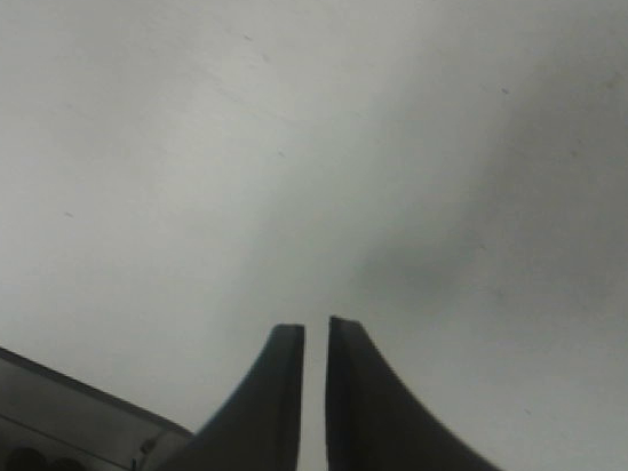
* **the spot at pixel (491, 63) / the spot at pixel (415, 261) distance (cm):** 6.6
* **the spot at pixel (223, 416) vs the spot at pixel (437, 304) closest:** spot at pixel (223, 416)
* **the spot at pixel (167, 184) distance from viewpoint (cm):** 18.9
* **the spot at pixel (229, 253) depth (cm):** 19.4
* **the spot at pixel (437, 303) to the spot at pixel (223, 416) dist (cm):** 12.2
